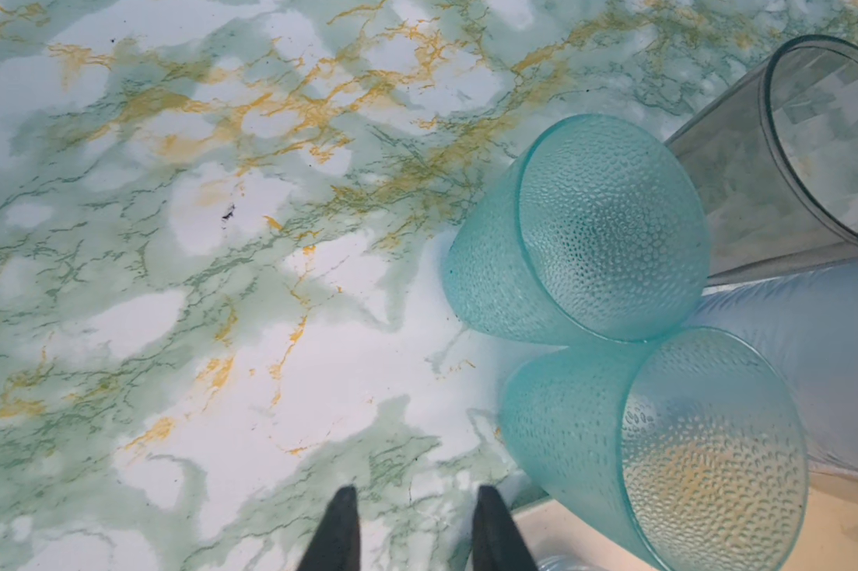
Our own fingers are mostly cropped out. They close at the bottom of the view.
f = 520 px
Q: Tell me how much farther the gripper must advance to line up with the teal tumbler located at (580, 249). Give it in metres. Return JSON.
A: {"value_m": 0.094}
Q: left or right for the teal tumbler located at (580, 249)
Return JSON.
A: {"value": "right"}
